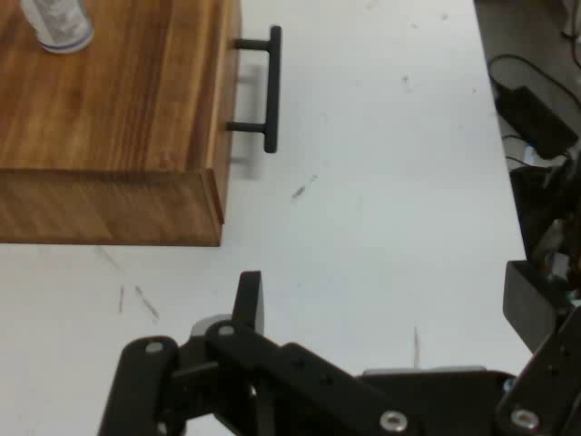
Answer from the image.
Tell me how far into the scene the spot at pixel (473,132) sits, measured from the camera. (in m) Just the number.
0.660
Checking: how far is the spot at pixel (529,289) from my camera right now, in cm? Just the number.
16.5
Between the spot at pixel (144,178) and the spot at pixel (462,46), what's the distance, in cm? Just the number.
47.9
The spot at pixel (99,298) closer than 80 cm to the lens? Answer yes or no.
Yes.
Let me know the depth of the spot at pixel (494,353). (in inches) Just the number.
20.5
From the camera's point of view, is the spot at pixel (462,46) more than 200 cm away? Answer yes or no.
No.
